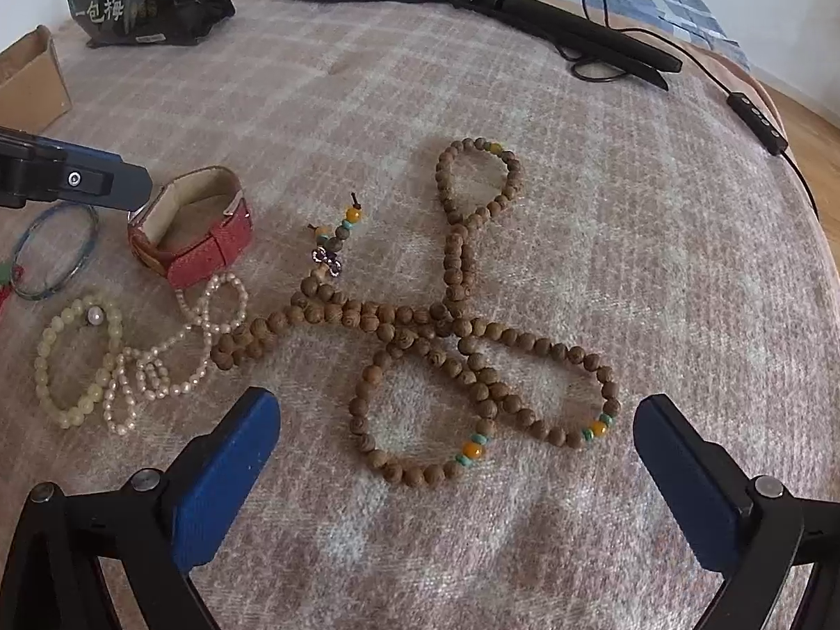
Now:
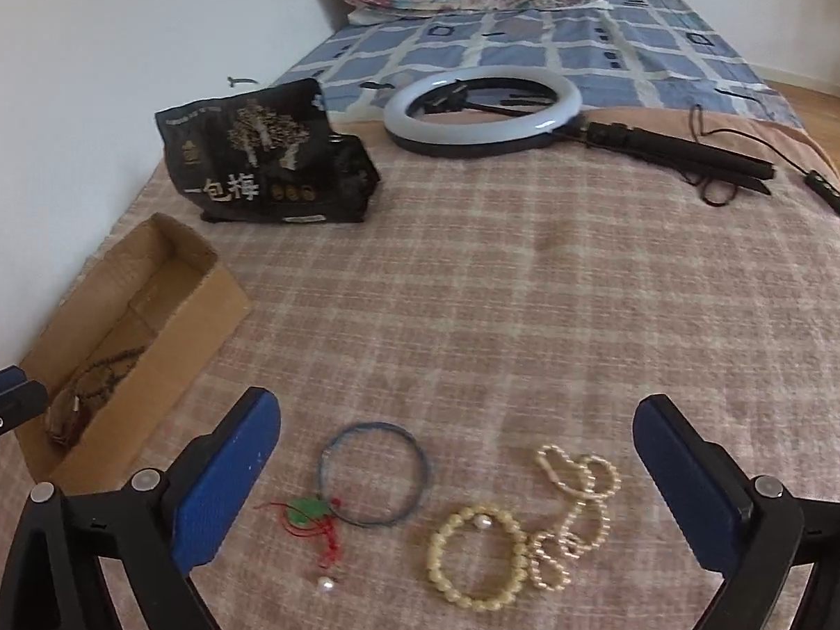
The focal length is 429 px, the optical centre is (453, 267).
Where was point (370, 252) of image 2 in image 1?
[179, 63]
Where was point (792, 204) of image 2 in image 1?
[698, 110]
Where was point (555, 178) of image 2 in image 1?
[397, 22]
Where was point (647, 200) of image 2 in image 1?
[491, 53]
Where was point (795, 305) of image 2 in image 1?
[651, 195]
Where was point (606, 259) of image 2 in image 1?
[396, 87]
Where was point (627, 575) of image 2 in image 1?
hidden
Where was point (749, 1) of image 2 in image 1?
out of view
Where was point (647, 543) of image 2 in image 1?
hidden
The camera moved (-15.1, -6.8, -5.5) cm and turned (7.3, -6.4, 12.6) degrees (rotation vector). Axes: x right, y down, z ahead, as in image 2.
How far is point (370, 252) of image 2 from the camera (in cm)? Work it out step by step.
Same point in image 1: (179, 63)
Lens distortion: too large to triangulate
Depth by eye ≈ 37.1 cm
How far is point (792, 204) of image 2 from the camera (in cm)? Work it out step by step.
Same point in image 1: (698, 110)
Lens distortion: too large to triangulate
Depth by eye ≈ 33.5 cm
